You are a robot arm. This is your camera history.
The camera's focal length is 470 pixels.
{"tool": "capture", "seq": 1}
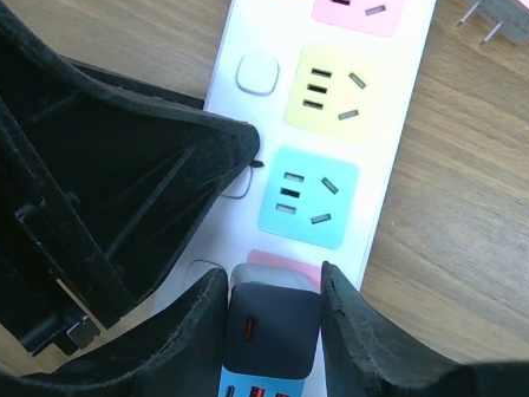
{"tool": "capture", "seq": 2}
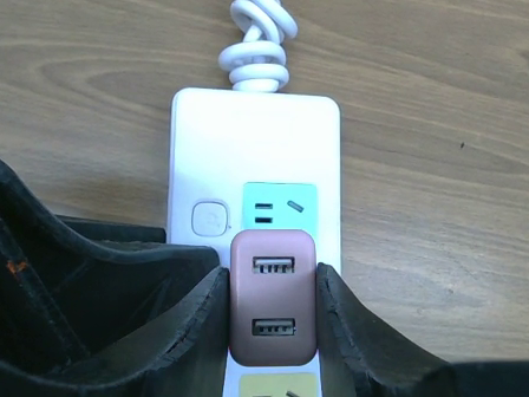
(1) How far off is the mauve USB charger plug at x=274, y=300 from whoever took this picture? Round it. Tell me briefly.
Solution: 11cm.
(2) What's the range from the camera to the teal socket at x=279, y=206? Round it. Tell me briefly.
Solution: 21cm from the camera.
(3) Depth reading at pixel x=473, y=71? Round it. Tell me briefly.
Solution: Around 27cm.
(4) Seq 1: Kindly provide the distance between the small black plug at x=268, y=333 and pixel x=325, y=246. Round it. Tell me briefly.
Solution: My estimate is 6cm.
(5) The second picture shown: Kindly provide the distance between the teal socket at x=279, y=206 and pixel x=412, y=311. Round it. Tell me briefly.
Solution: Best guess: 10cm.
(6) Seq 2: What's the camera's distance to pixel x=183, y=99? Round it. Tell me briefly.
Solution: Pixel x=183, y=99 sits about 22cm away.
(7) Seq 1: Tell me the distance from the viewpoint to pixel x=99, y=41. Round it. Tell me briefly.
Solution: Looks like 23cm.
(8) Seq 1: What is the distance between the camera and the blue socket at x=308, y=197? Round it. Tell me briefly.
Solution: The camera is 18cm from the blue socket at x=308, y=197.
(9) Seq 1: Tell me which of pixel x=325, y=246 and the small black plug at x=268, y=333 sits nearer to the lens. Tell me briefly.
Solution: That's the small black plug at x=268, y=333.
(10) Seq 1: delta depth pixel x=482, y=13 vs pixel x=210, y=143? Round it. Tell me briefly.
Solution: I'd say 4cm.
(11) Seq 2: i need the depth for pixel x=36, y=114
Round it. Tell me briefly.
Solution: Looks like 24cm.
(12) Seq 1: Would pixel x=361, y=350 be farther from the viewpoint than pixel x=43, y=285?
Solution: Nope
